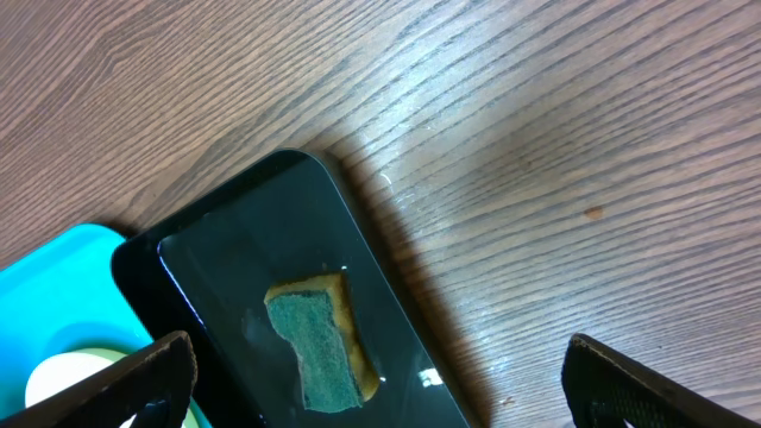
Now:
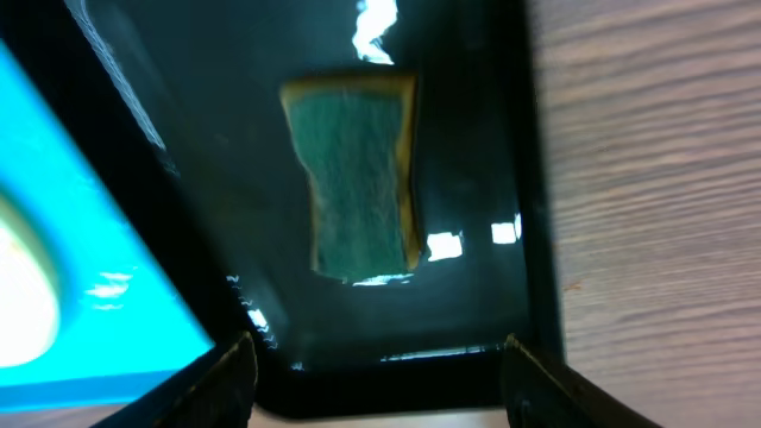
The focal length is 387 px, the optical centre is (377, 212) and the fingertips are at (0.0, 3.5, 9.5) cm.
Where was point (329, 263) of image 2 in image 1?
[312, 400]
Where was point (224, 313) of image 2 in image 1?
out of view
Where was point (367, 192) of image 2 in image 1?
[321, 349]
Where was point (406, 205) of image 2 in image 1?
[354, 353]
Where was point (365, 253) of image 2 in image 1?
[331, 391]
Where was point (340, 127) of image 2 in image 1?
[295, 312]
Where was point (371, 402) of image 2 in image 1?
out of view
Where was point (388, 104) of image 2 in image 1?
[319, 295]
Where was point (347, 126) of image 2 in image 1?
[299, 311]
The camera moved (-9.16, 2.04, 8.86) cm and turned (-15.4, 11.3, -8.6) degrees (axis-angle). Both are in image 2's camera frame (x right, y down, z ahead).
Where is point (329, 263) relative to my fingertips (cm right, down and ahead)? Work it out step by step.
In image 1: (312, 400)
Lens distortion: small
With the camera's turn undone = (312, 400) rotated by (15.4, -11.3, 8.6) degrees = (219, 274)
Parallax in x = 219 - 329 = -110 px
Pixels from centre = 219 - 377 = -158 px
Depth = (focal length * move right - pixels from centre * move ahead) / parallax = (387 * (-9.16) - (-158) * 8.86) / (-110) = (-3544.92 - (-1399.88)) / (-110) = -2145.04 / (-110) = 19.5 cm
Right of the camera = (x - centre x) * depth / focal length = (329 - 377) * 19.5 / 387 = -2.4 cm
Down from the camera = (y - centre y) * depth / focal length = (263 - 212) * 19.5 / 387 = 2.6 cm
Offset = (right, down, depth) - fingertips = (-2.4, 2.6, 19.5) - (0.0, 3.5, 9.5) = (-2.4, -0.9, 10.0) cm
Would closing now pinch that exact spot? no
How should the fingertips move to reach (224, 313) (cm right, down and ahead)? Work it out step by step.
In image 1: out of view, so can't triangulate
Estimated depth: about 23.3 cm
Right of the camera = (x - centre x) * depth / focal length = (224 - 377) * 23.3 / 387 = -9.2 cm
Down from the camera = (y - centre y) * depth / focal length = (313 - 212) * 23.3 / 387 = 6.1 cm
Offset = (right, down, depth) - fingertips = (-9.2, 6.1, 23.3) - (0.0, 3.5, 9.5) = (-9.2, 2.6, 13.8) cm
Would closing now pinch that exact spot? no
